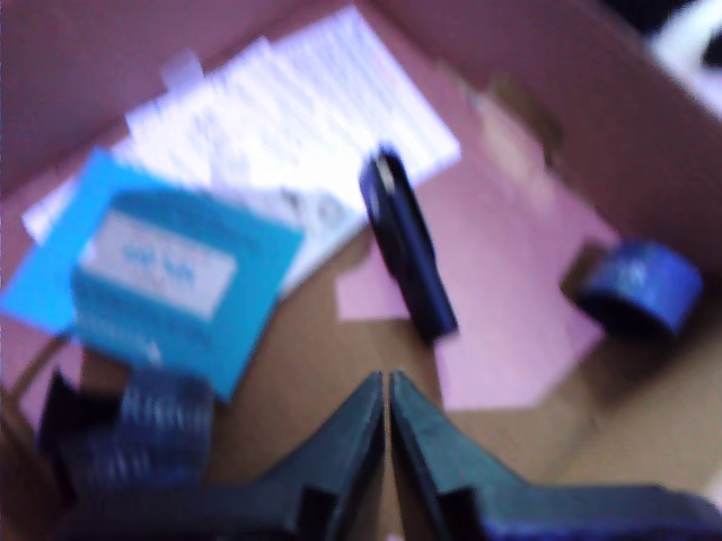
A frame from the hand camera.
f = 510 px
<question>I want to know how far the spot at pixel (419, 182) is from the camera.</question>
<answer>19.0 cm</answer>
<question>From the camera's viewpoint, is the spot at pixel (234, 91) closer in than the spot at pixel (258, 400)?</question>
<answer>no</answer>
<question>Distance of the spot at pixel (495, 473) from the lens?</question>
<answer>8.2 cm</answer>
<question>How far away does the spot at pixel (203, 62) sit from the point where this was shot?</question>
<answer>19.3 cm</answer>
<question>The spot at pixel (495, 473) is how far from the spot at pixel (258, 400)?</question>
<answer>9.9 cm</answer>
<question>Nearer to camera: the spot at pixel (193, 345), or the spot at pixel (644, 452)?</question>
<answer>the spot at pixel (644, 452)</answer>
